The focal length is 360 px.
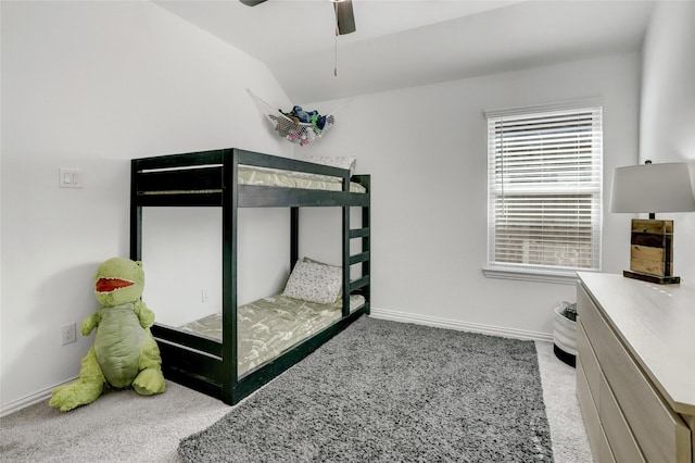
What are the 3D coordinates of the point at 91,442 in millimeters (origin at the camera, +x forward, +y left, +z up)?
(1587, 1139, -941)

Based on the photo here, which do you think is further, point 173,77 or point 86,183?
point 173,77

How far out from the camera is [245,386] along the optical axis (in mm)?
1975

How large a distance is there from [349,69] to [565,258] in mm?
2406

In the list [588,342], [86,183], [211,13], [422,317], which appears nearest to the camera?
[588,342]

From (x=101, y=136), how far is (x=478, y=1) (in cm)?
250

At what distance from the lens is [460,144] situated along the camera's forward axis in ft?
10.1

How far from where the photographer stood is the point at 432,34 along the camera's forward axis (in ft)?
8.76

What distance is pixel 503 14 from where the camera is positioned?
238cm

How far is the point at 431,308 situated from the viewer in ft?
10.7

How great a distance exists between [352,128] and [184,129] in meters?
1.60

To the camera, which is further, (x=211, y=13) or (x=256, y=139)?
(x=256, y=139)

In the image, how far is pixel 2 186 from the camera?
1.76 meters

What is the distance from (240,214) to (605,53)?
3.10 m

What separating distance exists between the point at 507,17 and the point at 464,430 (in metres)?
2.54

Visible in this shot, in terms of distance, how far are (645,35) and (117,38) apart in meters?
3.39

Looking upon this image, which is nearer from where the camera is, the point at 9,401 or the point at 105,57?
the point at 9,401

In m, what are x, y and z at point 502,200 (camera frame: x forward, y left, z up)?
(3.00, -1.30, 0.26)

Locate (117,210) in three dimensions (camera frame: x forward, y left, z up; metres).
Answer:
(2.26, 1.46, 0.13)

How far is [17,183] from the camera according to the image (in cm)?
182

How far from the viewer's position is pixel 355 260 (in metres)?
3.29

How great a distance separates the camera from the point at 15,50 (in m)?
1.80

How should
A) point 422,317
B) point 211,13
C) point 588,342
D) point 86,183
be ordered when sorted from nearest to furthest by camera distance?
point 588,342 → point 86,183 → point 211,13 → point 422,317
